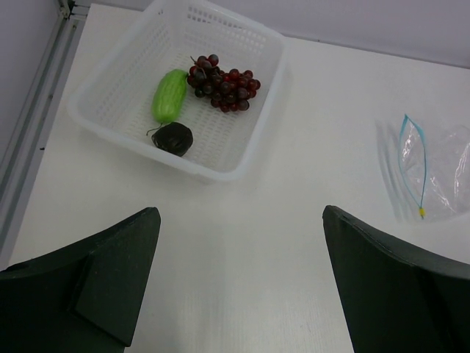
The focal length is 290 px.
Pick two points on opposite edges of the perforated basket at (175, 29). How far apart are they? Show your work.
Real size ≈ 27.6 cm
Edges: (111, 51), (268, 117)
Apparent size = sqrt((268 - 111)^2 + (117 - 51)^2) = 170 px
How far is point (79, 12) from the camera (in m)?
0.62
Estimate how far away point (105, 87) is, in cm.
45.0
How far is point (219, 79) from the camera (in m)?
0.51
